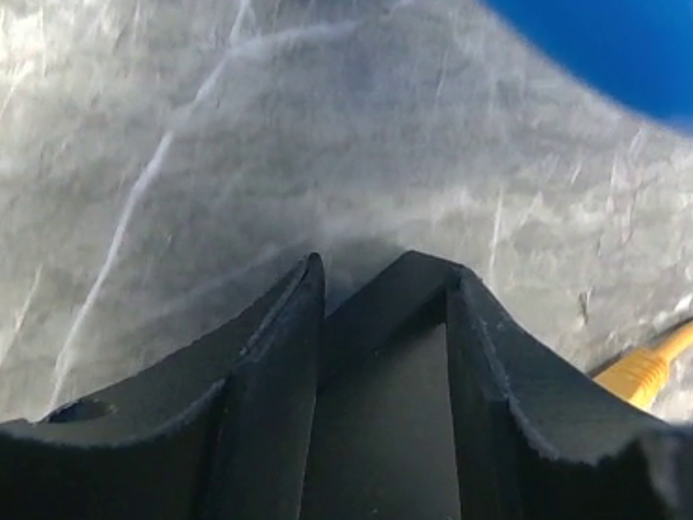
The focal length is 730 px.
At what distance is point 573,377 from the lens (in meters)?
0.089

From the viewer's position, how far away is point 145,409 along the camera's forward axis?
0.261 ft

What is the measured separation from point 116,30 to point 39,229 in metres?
0.040

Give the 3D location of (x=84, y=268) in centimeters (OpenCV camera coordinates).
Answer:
(-5.0, 0.1, 14.6)

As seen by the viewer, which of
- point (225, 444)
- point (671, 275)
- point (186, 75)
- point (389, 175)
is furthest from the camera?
point (671, 275)

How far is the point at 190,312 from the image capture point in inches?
6.16

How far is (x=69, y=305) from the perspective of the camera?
0.480 ft

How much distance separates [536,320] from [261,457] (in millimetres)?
117

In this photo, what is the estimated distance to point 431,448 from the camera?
0.159m

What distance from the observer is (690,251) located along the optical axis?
0.219 m

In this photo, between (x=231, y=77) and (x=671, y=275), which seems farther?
(x=671, y=275)

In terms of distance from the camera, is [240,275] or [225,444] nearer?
[225,444]

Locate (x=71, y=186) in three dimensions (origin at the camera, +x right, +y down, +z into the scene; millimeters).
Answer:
(-52, -14, 143)

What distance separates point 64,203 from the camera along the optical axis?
142 mm

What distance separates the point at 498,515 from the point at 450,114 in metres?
0.121

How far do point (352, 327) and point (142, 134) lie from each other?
0.192 feet

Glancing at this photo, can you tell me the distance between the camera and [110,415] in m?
0.077

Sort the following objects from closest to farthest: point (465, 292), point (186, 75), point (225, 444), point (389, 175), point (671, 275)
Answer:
point (225, 444), point (465, 292), point (186, 75), point (389, 175), point (671, 275)

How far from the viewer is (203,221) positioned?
0.154 metres

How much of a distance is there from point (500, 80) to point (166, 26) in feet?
0.272

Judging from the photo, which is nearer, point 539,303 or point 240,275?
point 240,275

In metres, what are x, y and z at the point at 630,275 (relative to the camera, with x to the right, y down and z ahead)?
(0.084, 0.005, 0.209)

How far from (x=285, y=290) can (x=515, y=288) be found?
0.084m
